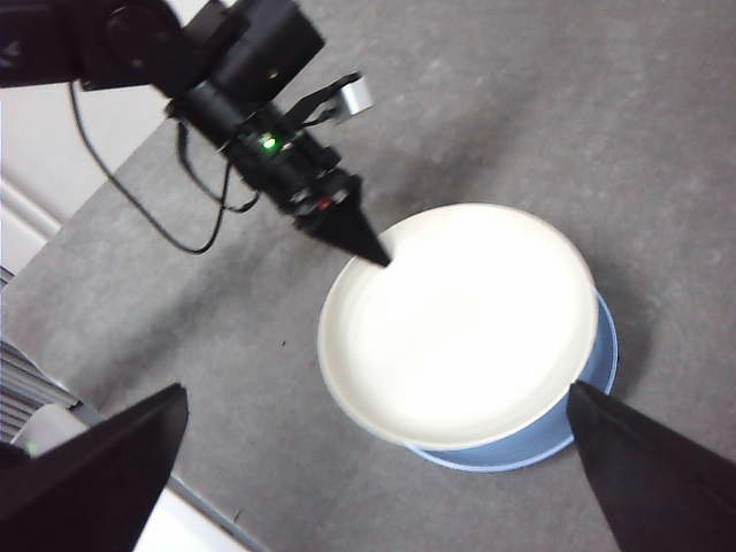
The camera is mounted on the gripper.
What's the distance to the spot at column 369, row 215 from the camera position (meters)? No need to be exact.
Around 0.57 meters
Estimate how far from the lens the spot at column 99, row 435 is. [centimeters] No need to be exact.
Around 9 centimeters
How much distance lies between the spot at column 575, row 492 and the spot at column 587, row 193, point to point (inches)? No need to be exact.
Around 11 inches
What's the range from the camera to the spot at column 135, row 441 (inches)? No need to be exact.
Around 4 inches
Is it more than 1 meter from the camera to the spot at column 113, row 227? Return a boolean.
False
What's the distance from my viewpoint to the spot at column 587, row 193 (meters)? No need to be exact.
Around 0.49 meters
